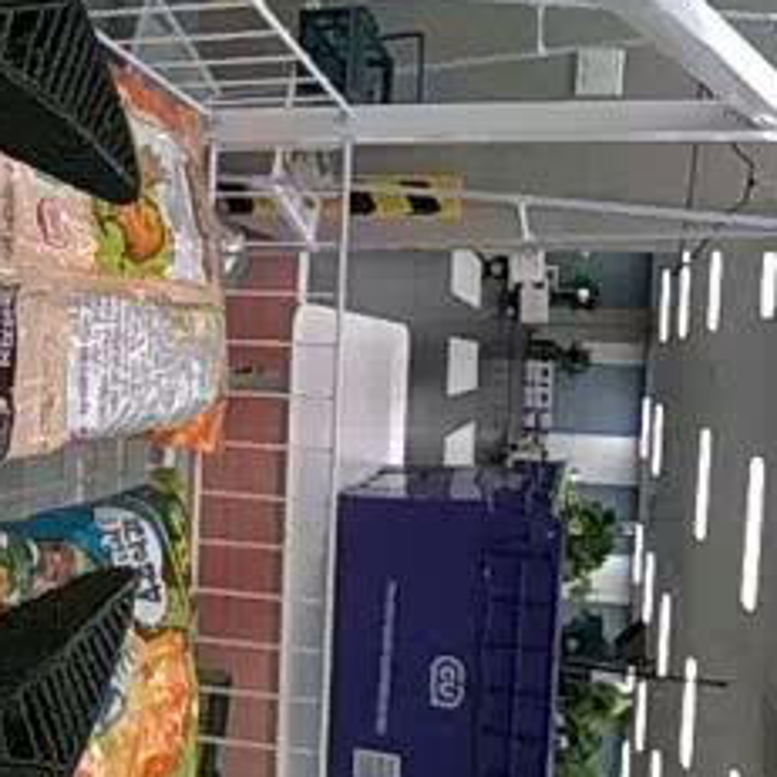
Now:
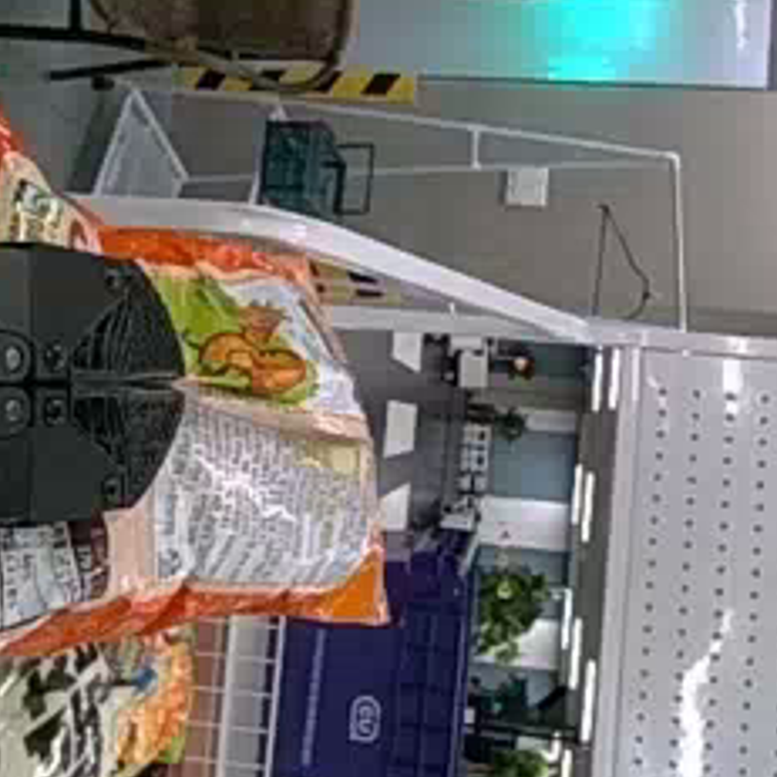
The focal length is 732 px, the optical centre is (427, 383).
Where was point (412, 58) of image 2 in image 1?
out of view
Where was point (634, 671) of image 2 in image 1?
out of view
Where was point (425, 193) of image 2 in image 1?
[484, 88]
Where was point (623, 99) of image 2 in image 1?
out of view
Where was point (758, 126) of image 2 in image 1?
out of view
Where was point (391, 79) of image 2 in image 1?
out of view
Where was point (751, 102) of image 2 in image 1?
out of view
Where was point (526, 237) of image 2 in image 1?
hidden
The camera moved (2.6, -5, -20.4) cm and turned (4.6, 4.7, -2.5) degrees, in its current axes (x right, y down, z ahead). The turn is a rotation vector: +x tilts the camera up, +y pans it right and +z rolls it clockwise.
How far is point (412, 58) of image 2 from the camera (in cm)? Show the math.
Match in image 1: out of view, so can't triangulate
Depth: about 257.7 cm
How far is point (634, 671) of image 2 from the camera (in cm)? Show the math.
Match in image 1: out of view, so can't triangulate
Depth: about 53.5 cm
